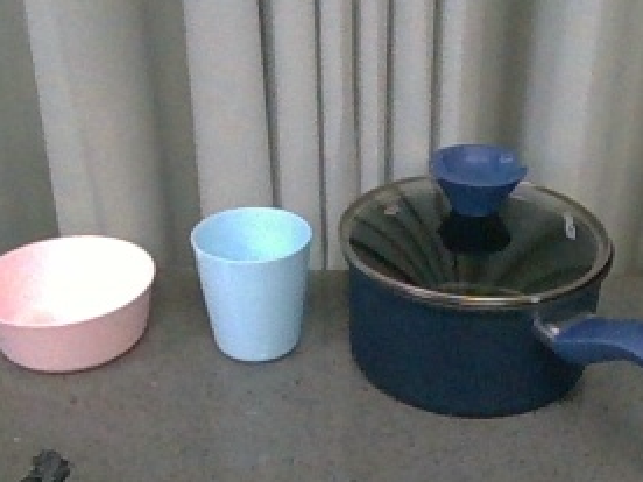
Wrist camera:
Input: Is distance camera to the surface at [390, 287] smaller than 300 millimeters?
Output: no
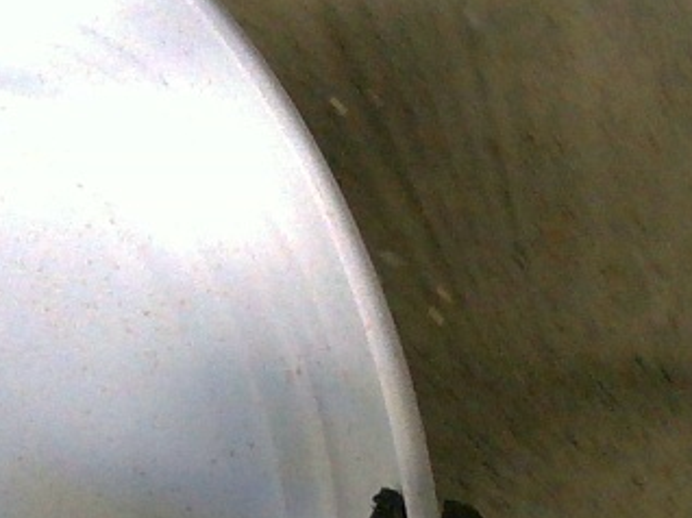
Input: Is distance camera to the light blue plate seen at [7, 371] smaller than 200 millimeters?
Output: yes
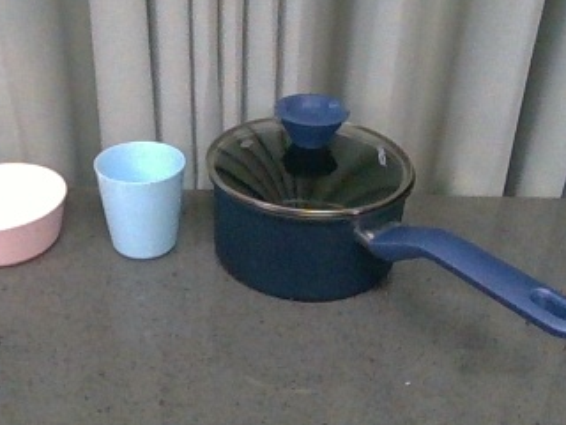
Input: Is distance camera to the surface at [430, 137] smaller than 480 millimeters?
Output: no
